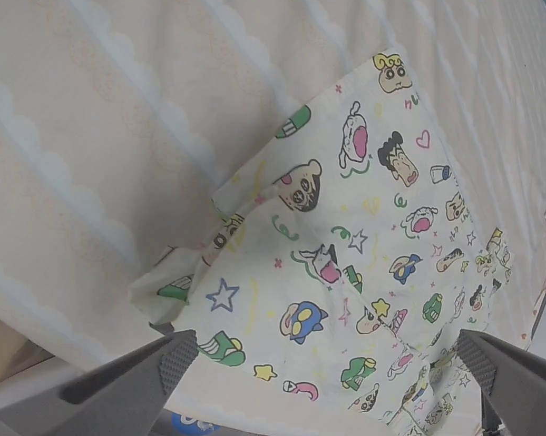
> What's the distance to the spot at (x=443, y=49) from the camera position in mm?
269 mm.
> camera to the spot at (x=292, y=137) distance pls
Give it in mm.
201 mm.
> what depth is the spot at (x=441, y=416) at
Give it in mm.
382 mm.
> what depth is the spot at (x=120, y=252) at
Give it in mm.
170 mm.
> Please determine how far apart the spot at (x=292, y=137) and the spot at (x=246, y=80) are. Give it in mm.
54 mm.
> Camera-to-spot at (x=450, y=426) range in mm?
516 mm.
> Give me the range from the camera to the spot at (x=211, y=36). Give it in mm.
171 mm.
